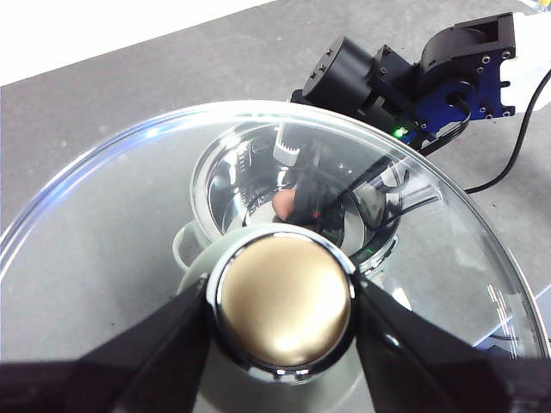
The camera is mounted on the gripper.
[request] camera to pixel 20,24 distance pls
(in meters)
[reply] About 0.635 meters
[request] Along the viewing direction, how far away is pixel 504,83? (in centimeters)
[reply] About 30.3 centimeters
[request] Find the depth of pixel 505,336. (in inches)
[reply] About 6.7 inches
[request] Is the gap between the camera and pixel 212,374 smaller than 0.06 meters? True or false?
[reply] False
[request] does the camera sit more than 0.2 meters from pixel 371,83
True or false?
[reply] True
